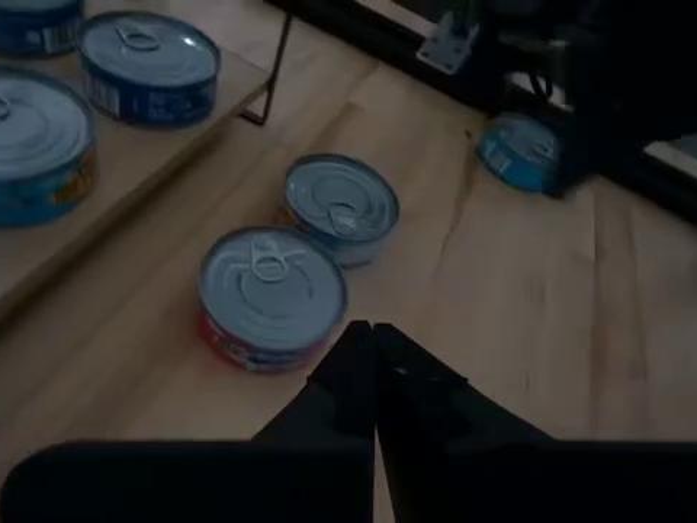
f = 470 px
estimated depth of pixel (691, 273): 48 cm
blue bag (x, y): not in view
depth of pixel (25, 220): 22 cm
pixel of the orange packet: not in this picture
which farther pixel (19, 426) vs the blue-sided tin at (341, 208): the blue-sided tin at (341, 208)
